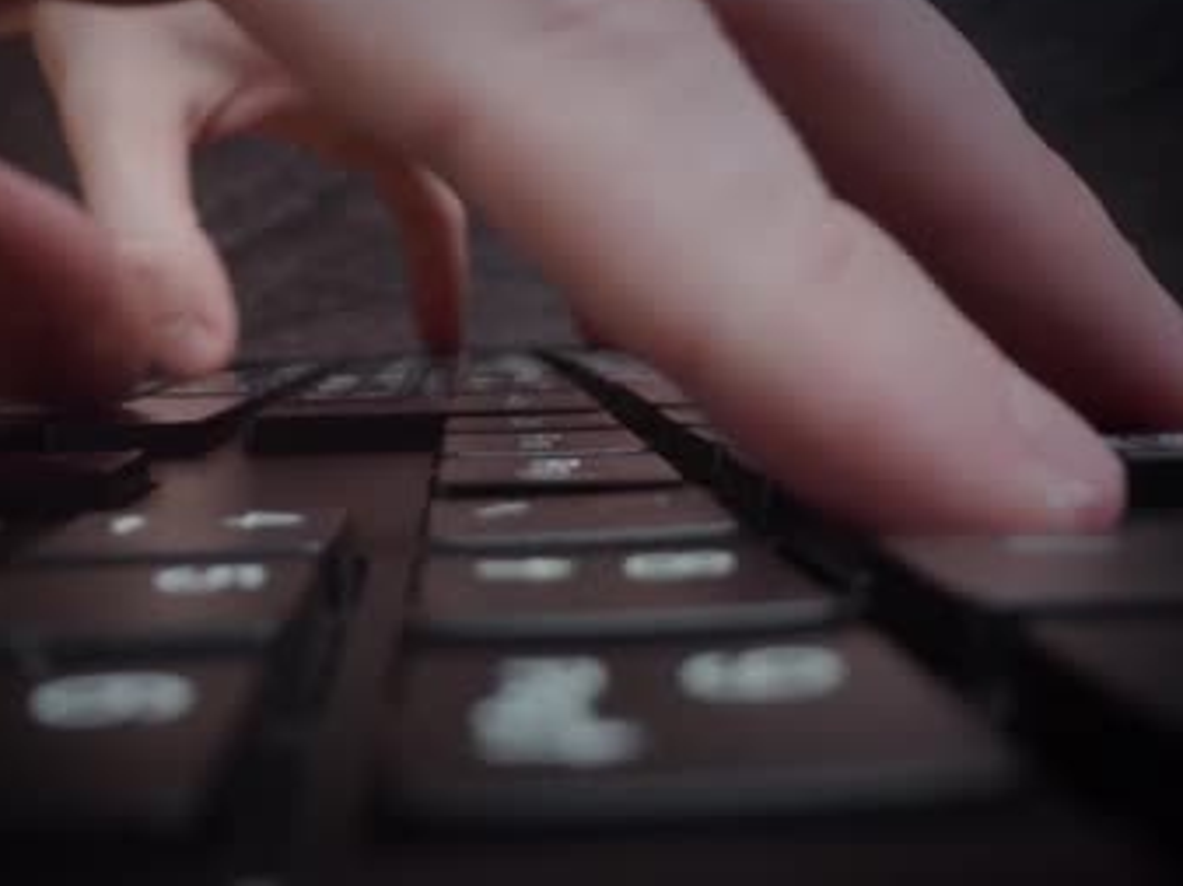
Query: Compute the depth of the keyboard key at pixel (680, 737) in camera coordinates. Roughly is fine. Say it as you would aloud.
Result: forty-one millimetres
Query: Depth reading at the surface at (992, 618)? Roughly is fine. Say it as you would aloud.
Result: forty-eight millimetres
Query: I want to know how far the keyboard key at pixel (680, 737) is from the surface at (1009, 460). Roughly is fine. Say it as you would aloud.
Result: twenty-five millimetres
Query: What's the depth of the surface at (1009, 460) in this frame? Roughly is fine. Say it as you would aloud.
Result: sixty millimetres
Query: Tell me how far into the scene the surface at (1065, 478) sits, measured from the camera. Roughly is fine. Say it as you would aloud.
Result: sixty-one millimetres
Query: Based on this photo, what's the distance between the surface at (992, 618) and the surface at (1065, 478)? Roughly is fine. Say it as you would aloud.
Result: fifteen millimetres
